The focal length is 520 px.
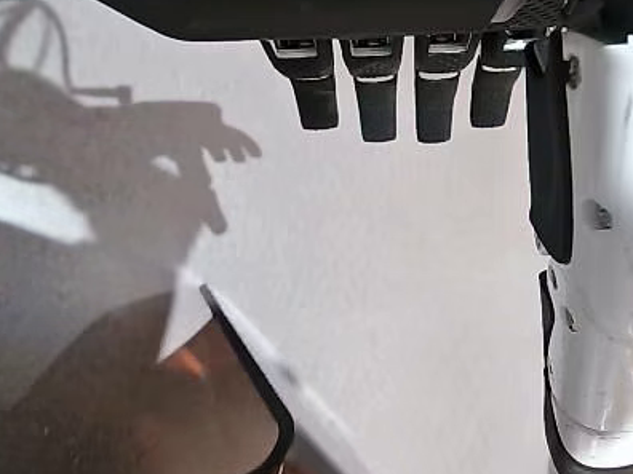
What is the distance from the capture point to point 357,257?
0.758 metres

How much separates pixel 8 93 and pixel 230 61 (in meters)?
0.233

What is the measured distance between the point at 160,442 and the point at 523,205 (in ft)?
2.258

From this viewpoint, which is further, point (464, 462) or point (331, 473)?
point (464, 462)

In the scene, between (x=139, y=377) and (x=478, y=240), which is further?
(x=478, y=240)

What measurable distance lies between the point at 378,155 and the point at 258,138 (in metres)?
0.188

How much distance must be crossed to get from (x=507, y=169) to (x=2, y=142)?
0.745 meters

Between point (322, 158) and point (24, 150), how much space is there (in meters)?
0.336

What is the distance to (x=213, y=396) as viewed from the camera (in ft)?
2.199

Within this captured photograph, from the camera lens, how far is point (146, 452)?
25.12 inches

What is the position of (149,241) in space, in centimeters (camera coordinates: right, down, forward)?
(-18.3, 0.2, 62.5)

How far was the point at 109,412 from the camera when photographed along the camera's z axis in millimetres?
618

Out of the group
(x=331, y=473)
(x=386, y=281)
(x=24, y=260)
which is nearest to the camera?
(x=331, y=473)

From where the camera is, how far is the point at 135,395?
62.8 centimetres

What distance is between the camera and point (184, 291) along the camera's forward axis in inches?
25.47

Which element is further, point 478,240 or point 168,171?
point 478,240

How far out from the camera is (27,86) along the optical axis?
0.562m

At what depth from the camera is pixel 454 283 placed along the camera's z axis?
33.63 inches

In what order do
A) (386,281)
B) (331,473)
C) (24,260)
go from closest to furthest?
1. (331,473)
2. (24,260)
3. (386,281)

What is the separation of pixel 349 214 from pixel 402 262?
122 millimetres

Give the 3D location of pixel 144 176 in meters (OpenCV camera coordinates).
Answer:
(-0.190, -0.071, 0.618)

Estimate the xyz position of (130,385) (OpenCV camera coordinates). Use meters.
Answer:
(-0.195, 0.157, 0.626)

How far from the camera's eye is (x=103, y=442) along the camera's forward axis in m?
0.617
